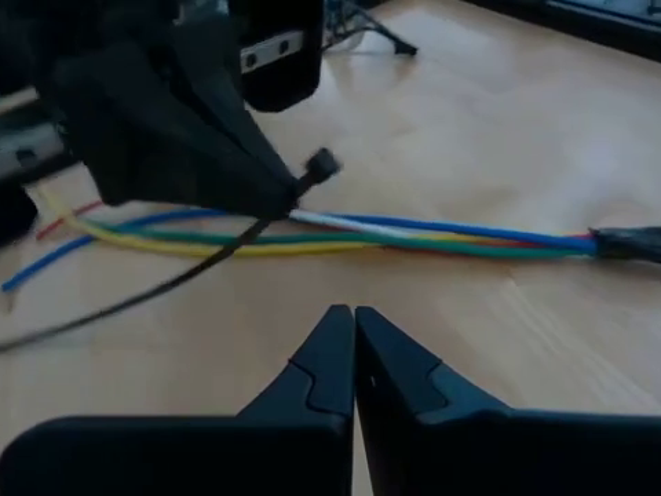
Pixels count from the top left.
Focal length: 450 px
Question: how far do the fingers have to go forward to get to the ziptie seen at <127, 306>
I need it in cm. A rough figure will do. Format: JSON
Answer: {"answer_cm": 14}

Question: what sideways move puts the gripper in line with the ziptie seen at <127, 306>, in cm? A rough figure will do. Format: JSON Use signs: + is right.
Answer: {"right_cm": -12}

